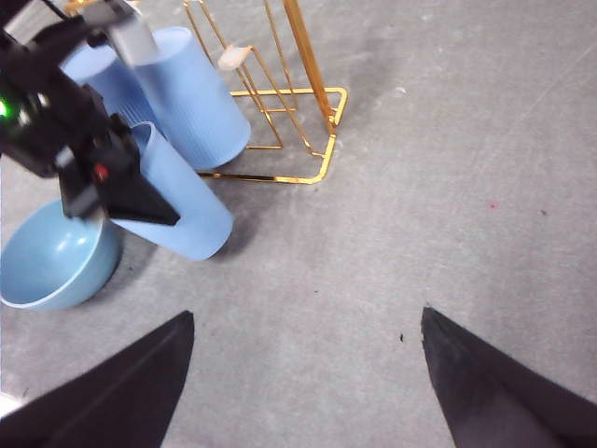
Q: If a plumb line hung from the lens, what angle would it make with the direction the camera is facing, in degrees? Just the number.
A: 36
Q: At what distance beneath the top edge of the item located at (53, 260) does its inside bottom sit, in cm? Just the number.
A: 4.9
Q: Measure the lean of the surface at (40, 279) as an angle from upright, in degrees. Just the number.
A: 41
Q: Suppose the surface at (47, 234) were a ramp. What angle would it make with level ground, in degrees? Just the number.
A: 61
